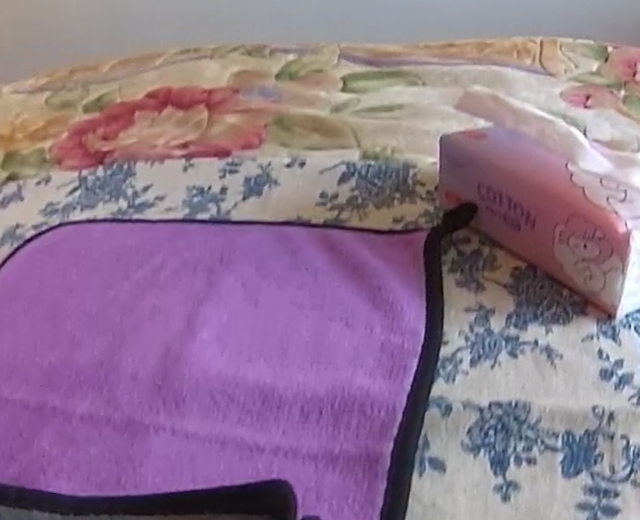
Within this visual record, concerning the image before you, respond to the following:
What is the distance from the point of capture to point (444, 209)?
16.84 inches

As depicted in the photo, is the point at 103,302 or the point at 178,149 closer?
the point at 103,302

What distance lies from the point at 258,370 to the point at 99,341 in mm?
91

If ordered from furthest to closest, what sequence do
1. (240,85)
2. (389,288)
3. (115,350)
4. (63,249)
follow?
(240,85), (63,249), (389,288), (115,350)

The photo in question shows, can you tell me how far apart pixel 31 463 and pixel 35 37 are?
1.819 metres

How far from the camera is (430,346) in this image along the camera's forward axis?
296mm

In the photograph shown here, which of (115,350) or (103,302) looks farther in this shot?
(103,302)

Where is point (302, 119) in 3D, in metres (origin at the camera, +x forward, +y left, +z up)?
(0.686, 0.017, 0.152)

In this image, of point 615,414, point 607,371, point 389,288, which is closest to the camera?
point 615,414

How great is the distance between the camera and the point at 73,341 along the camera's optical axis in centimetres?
31.8

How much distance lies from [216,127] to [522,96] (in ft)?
1.112

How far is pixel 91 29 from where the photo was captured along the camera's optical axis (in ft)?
5.564

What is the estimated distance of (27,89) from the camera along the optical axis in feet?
2.997

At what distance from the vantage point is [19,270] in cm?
39.3

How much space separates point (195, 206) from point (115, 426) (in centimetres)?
23.6

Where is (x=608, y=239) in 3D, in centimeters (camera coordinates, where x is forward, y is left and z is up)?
(30.5, -14.5, 1.5)

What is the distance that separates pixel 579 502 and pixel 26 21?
195.0cm

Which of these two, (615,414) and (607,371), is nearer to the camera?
(615,414)

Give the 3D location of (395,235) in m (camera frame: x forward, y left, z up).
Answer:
(0.395, -0.046, 0.016)

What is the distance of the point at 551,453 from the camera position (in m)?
0.240

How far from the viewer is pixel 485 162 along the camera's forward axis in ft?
1.239

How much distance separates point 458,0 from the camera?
1500mm
